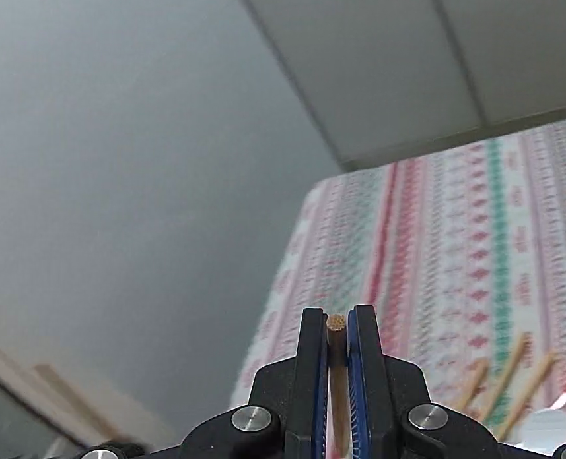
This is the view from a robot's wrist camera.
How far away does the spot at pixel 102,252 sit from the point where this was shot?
Approximately 65.1 centimeters
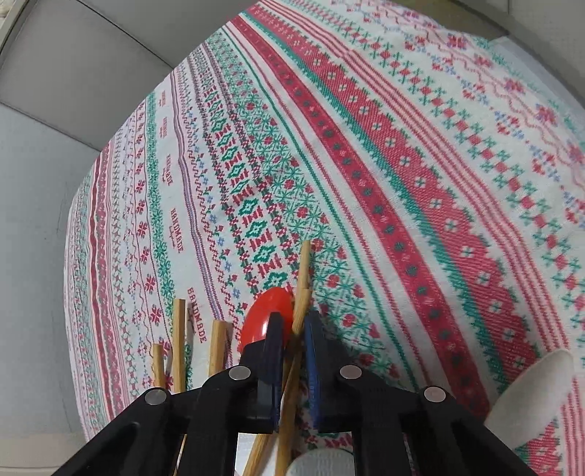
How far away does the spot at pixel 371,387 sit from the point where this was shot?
Approximately 6.1 centimeters
